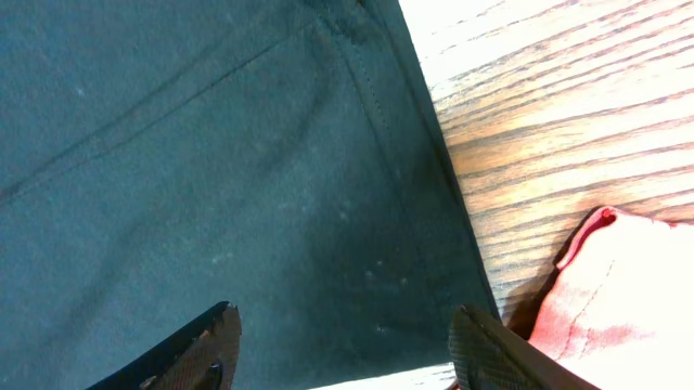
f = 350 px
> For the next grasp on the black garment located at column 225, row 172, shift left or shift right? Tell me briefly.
The answer is left.
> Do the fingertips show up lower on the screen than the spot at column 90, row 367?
No.
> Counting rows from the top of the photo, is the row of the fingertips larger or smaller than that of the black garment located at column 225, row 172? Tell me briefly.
The row number is larger for the fingertips.
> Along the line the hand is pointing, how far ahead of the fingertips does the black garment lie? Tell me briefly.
About 71 mm, forward only.
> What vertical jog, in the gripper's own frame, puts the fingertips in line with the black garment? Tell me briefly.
Move 16 mm up.
